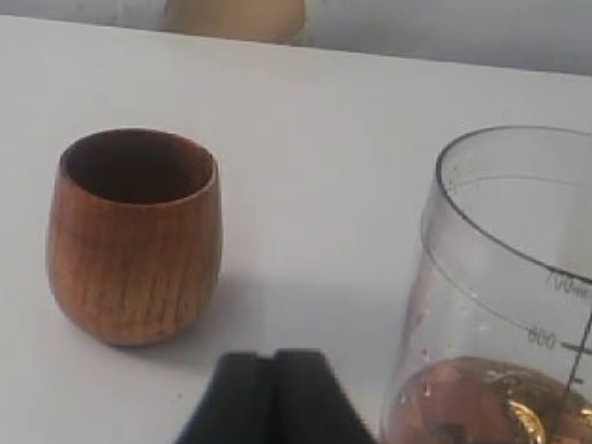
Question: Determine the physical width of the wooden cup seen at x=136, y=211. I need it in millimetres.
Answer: I'd estimate 67 mm.

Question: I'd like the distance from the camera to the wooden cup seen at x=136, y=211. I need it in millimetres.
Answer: Around 342 mm.

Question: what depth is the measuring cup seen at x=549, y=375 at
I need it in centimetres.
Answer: The measuring cup seen at x=549, y=375 sits about 24 cm away.

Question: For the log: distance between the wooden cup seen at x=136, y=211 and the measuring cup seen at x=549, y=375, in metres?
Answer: approx 0.16 m

